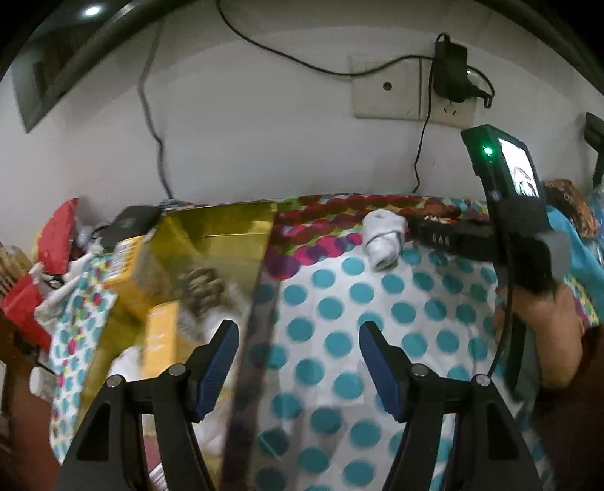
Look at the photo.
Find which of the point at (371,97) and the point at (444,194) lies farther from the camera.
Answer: the point at (444,194)
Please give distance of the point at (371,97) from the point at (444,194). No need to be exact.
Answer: 0.19 m
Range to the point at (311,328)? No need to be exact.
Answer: 0.20 m
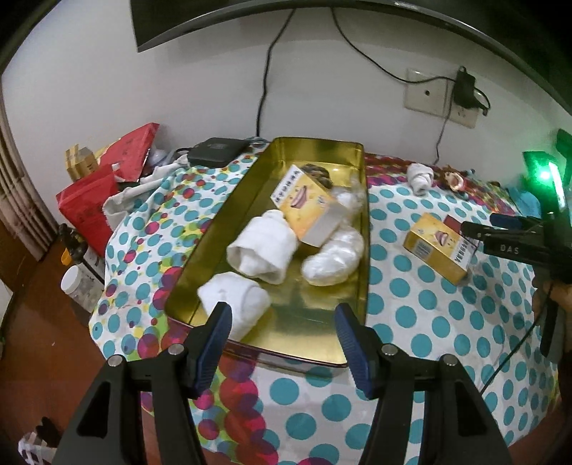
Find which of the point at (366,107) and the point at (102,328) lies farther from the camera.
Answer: the point at (366,107)
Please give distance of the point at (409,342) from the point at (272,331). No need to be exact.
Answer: 0.13 m
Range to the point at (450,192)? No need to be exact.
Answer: 0.31 m
